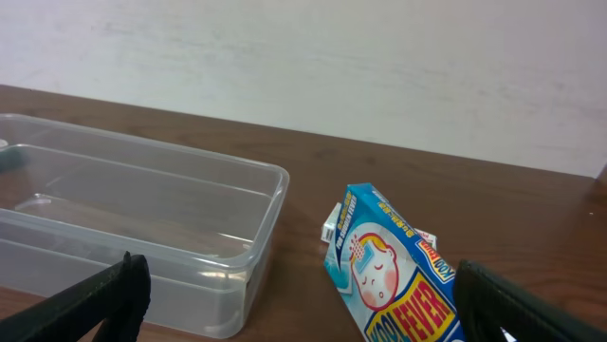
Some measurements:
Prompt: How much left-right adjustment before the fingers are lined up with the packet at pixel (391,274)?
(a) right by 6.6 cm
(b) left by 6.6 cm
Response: (a) right by 6.6 cm

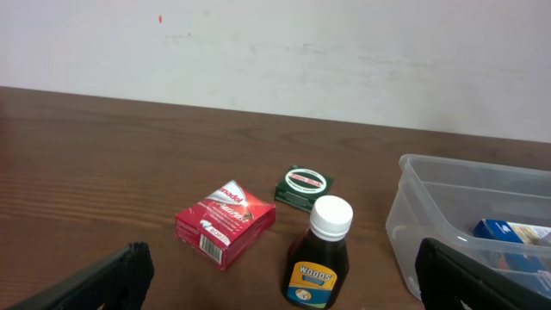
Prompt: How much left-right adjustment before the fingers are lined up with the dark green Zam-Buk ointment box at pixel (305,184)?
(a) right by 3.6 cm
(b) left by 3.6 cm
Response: (a) right by 3.6 cm

